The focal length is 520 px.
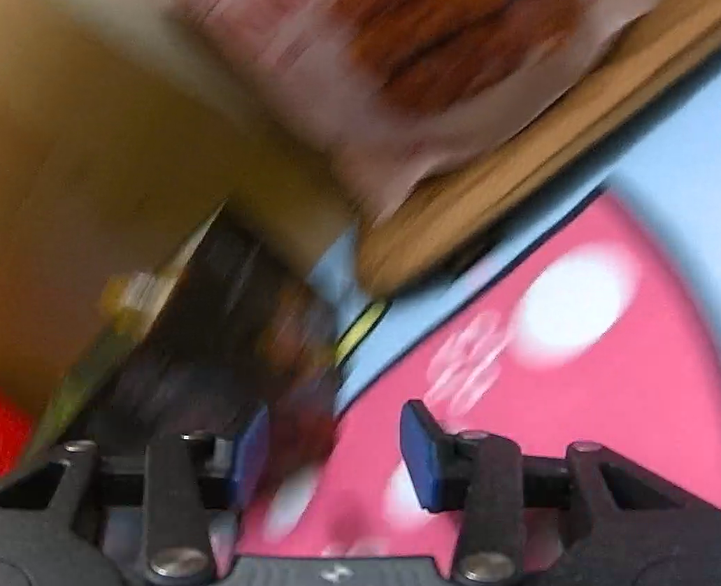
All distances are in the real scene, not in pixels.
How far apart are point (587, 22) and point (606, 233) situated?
0.135 meters

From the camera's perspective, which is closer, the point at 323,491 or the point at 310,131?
the point at 323,491

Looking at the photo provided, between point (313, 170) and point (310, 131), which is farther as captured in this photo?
point (313, 170)

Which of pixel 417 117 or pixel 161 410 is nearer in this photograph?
pixel 161 410

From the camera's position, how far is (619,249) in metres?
0.153

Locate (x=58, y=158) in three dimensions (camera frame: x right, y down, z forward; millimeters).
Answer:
(-219, -99, 326)

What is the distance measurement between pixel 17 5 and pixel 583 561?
40.3cm

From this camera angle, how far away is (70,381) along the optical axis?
0.323 meters

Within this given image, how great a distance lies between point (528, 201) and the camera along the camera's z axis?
20.6cm

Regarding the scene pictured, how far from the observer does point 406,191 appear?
0.939ft

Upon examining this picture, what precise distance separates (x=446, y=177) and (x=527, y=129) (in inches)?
2.00

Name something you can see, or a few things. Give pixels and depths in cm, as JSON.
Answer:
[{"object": "dark box", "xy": [206, 345], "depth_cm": 17.9}, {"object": "straw mat", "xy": [591, 121], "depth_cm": 19.1}]

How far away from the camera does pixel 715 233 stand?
126 mm

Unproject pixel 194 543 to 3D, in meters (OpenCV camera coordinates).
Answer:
(-0.022, 0.034, 0.062)

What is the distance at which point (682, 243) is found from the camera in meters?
0.135

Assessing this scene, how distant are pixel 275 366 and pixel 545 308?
10.0 cm

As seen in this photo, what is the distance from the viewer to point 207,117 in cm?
33.8

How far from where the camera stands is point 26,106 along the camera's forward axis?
0.299 meters
